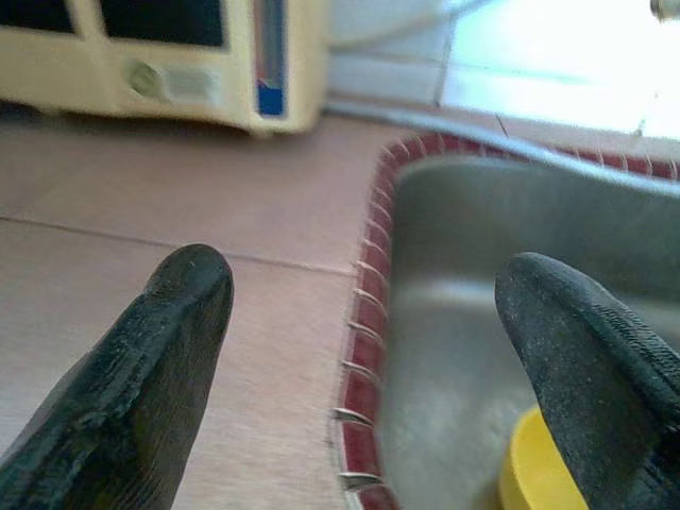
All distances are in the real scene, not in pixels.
[request] What's the straight distance from point <169, 371> over to point <244, 446>?
[reply] It comes to 0.079 m.
[request] distance point <327, 141> and point <310, 28>
[reply] It comes to 0.085 m.
[request] Let me know whether point <169, 371> is farther from the camera than 0.12 m. Reply YES or NO.
[reply] NO
[request] For this image, is the camera closer to point <310, 28> or not, when compared with point <327, 141>? Reply YES or NO.
[reply] YES
[request] In this picture, how far from the camera is point <244, 446>?
[reply] Close to 0.133 m.
[request] please estimate depth for point <298, 205>
[reply] Depth: 0.249 m.
[request] nearer the camera? point <227, 55> or point <346, 27>
[reply] Point <227, 55>.
